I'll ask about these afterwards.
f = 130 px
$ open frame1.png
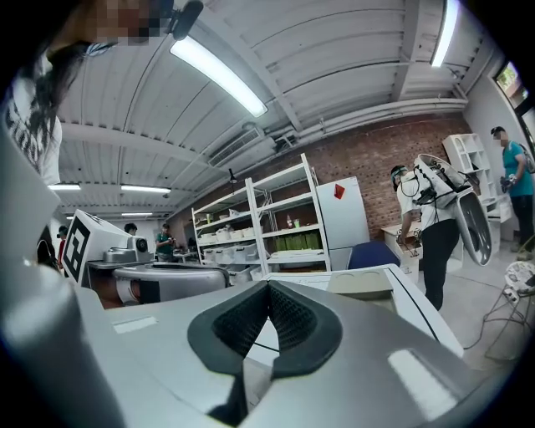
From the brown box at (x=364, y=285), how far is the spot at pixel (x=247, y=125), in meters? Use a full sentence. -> The distance separating the brown box at (x=364, y=285) and the spot at pixel (x=247, y=125) is roughly 1.95 metres.
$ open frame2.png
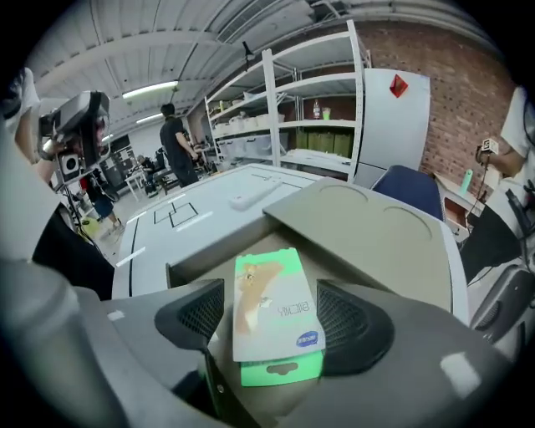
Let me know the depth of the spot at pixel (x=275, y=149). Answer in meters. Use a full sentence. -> The distance between the lens and the spot at pixel (x=275, y=149) is 1.55 metres.
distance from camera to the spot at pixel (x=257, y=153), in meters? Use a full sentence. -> The camera sees the spot at pixel (x=257, y=153) at a depth of 1.83 metres.
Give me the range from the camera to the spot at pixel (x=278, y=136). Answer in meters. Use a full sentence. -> From the look of it, the spot at pixel (x=278, y=136) is 1.46 metres from the camera.
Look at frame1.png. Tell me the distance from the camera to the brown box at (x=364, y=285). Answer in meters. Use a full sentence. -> The camera depth at the brown box at (x=364, y=285) is 0.37 metres.
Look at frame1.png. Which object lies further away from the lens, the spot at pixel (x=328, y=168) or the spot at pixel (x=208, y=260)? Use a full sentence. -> Ranking the spot at pixel (x=328, y=168) and the spot at pixel (x=208, y=260) by depth, the farther comes out as the spot at pixel (x=208, y=260).
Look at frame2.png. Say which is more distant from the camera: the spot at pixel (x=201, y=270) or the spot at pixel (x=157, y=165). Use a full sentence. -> Measured from the camera, the farther of the spot at pixel (x=201, y=270) and the spot at pixel (x=157, y=165) is the spot at pixel (x=157, y=165).
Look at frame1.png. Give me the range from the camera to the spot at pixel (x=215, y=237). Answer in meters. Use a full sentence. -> The spot at pixel (x=215, y=237) has a depth from the camera of 2.63 metres.
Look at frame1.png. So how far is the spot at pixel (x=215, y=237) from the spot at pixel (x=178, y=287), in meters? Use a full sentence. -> A straight line from the spot at pixel (x=215, y=237) to the spot at pixel (x=178, y=287) would be 2.77 metres long.
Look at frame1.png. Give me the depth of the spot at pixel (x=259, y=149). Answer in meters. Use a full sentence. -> The spot at pixel (x=259, y=149) appears at a camera distance of 2.21 metres.
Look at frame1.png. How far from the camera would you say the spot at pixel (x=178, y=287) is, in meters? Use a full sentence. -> The z-distance from the camera to the spot at pixel (x=178, y=287) is 0.09 metres.
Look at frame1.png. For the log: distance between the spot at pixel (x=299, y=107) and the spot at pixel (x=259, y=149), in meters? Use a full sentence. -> The Euclidean distance from the spot at pixel (x=299, y=107) to the spot at pixel (x=259, y=149) measures 1.03 metres.
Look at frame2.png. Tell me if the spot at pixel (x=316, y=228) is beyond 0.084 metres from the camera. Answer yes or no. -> yes
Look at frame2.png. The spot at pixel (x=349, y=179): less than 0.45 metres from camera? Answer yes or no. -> no
